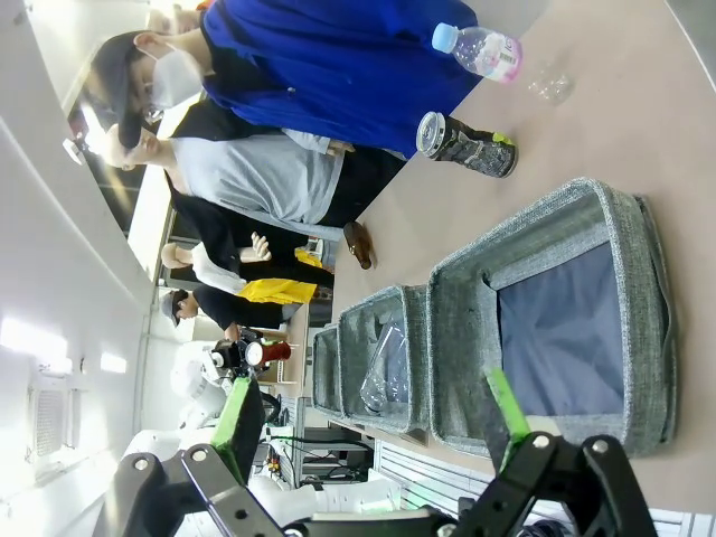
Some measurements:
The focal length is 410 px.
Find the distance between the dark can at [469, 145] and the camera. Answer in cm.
roughly 48.3 centimeters

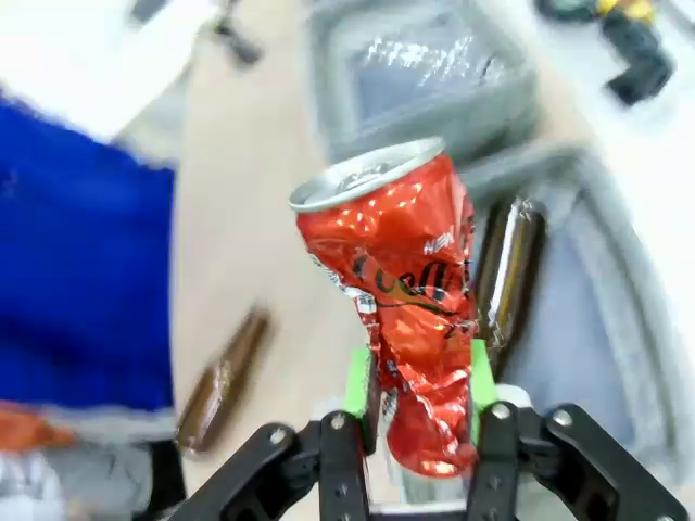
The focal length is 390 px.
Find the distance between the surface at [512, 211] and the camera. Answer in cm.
roughly 31.6 centimeters

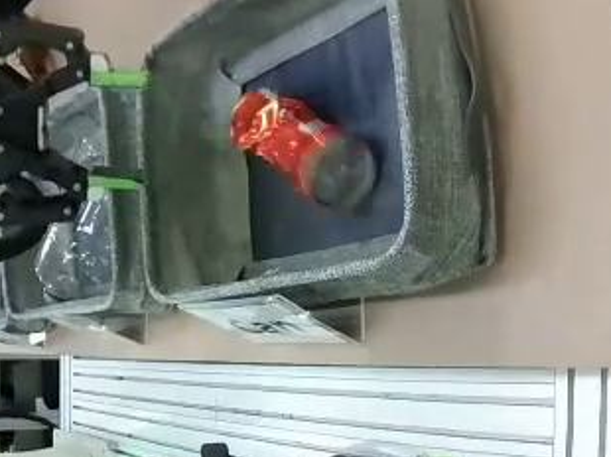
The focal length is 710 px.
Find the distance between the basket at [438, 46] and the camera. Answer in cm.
roughly 40.1 centimeters

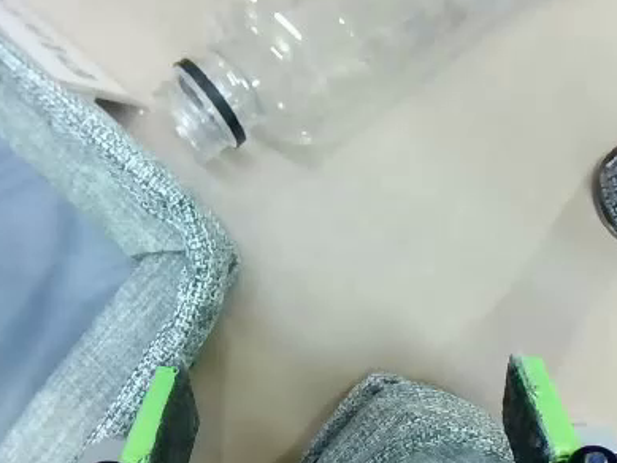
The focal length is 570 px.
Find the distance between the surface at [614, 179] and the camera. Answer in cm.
roughly 25.5 centimeters

